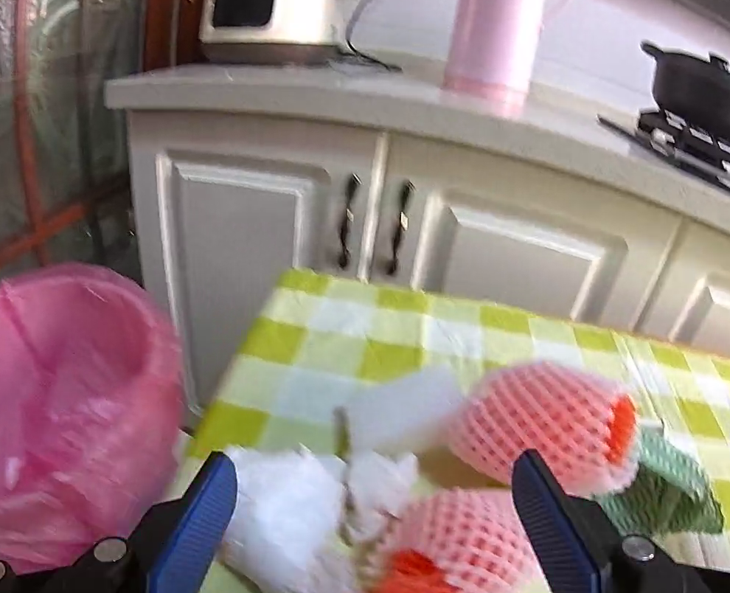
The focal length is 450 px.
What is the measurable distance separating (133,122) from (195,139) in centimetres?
10.9

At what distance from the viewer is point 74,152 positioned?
0.658m

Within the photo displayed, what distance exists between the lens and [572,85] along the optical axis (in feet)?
2.950

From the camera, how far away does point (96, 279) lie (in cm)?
32.8

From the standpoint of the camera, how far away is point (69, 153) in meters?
0.643

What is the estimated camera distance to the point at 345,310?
0.459 meters

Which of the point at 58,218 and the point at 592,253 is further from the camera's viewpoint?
the point at 58,218

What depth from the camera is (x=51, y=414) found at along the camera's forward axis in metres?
0.365

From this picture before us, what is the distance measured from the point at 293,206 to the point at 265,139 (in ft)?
0.312

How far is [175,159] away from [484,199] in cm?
41.8

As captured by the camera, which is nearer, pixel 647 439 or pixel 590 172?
pixel 647 439

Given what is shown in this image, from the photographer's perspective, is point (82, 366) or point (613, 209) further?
point (613, 209)

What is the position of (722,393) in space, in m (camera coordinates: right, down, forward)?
(0.433, 0.105, 0.414)

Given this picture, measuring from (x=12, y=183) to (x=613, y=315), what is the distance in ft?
2.924

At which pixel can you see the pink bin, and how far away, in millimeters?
(31, 426), 352 millimeters

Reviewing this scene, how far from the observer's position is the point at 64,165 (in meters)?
0.636

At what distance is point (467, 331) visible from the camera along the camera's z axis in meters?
0.452

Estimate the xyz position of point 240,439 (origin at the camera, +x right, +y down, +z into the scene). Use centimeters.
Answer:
(-9.0, 10.2, 30.8)

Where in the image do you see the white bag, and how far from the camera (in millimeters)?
[289, 522], 200 millimeters
